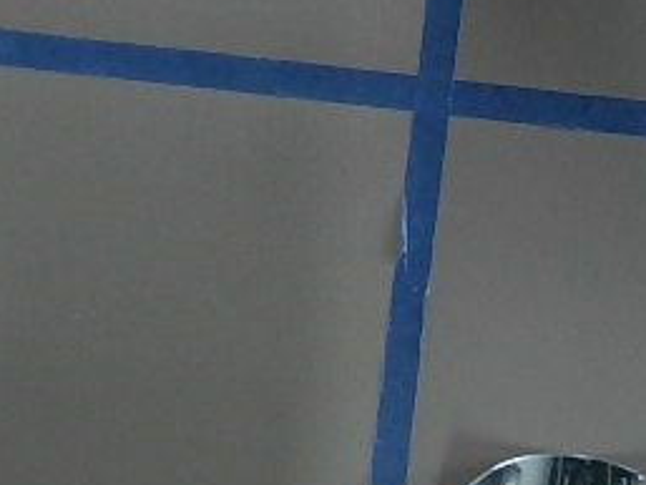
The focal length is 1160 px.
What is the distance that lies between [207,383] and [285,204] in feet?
0.177

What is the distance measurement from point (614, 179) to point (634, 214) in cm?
1.1

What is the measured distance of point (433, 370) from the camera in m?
0.320

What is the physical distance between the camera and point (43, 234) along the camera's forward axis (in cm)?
33.3

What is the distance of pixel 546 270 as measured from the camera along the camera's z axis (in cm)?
31.8

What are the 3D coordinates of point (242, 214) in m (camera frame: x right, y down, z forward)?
(-0.022, -0.008, 0.327)

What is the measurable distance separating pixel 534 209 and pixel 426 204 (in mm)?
30

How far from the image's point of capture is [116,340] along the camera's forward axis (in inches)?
12.98

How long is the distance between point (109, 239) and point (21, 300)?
0.029m

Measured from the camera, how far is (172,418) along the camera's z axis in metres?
0.328

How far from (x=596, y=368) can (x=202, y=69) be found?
0.137m

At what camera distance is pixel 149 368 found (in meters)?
0.329

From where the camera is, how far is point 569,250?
0.318 meters

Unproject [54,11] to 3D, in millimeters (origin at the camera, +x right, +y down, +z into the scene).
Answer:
(-73, -64, 334)

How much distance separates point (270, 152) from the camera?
0.327 metres

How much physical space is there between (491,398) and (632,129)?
3.33 inches

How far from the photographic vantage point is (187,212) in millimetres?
329

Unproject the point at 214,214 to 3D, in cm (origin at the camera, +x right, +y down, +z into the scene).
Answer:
(-2.9, -0.8, 32.8)
